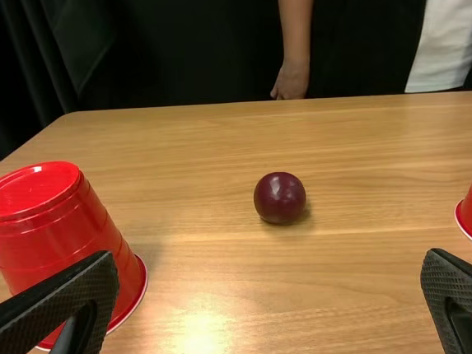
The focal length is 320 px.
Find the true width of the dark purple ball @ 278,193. Roughly 5.1 cm
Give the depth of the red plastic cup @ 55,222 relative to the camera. Roughly 20.2 cm
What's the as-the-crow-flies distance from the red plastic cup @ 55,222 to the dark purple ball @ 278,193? Roughly 18.2 cm
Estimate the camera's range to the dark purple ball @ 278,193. Roughly 31.0 cm
